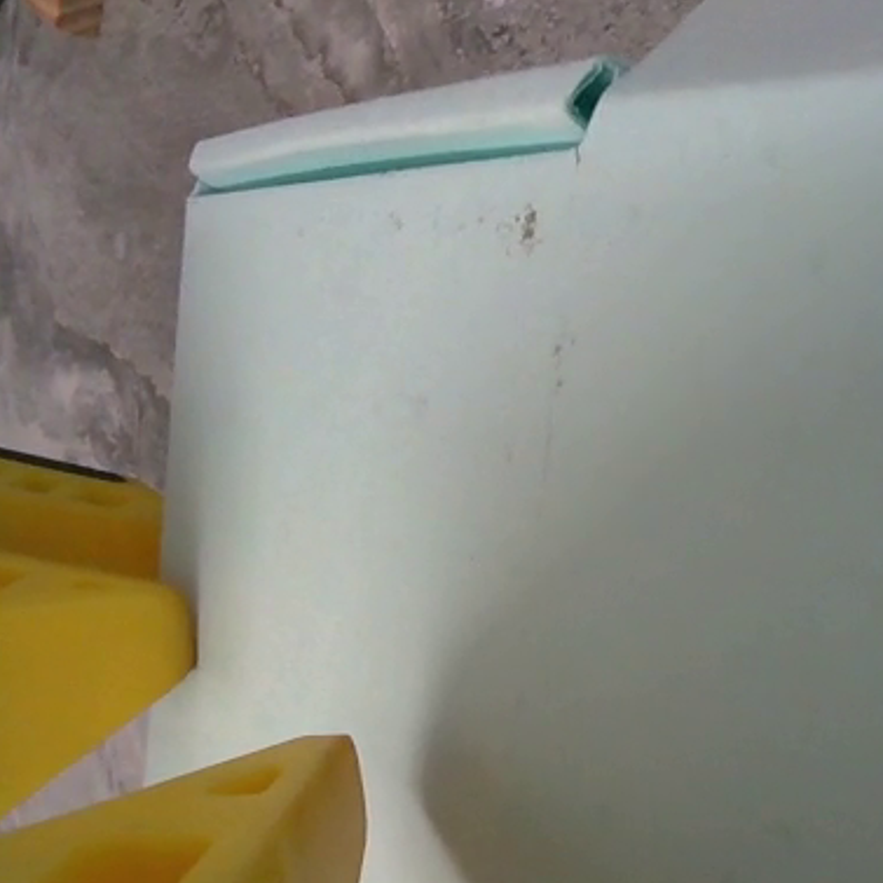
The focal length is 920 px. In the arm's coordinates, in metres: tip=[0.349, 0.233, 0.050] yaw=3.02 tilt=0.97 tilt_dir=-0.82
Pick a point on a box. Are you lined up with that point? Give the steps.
Box: pixel (621, 450)
Going straight down, the gripper lands at: (587, 773)
Error right in the picture: about 0.018 m
Error up in the picture: about 0.030 m
Picture right, in the arm's axes = (cos(yaw), sin(yaw)) = (cos(3.02), sin(3.02)) = (-0.993, 0.121)
Picture up, in the arm's axes = (-sin(yaw), cos(yaw)) = (-0.121, -0.993)
Move = error right * picture right + error up * picture up = 0.018 * (-0.993, 0.121) + 0.030 * (-0.121, -0.993) = (-0.022, -0.028) m
Goal = tip + move = (0.349, 0.233) + (-0.022, -0.028) = (0.327, 0.205) m
Distance to move = sqrt((-0.022)^2 + (-0.028)^2) = 0.036 m
Lined up (within 0.02 m)? 0.036 >= 0.02, so no
